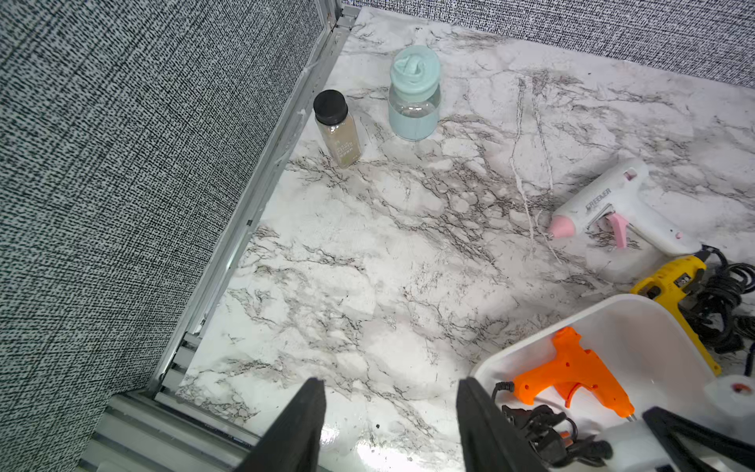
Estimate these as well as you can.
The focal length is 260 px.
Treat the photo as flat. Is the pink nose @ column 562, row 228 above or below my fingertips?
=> above
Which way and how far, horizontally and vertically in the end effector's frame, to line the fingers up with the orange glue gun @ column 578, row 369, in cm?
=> 22.5cm to the right; 17.6cm down
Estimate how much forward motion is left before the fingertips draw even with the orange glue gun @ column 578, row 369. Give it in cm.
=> 14.8cm
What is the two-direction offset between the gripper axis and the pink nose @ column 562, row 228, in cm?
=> 23.4cm to the right; 5.7cm down
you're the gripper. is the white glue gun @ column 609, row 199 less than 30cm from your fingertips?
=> nope
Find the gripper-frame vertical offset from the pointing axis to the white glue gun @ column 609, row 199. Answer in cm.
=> 2.4cm down
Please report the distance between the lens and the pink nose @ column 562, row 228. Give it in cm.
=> 35.0cm
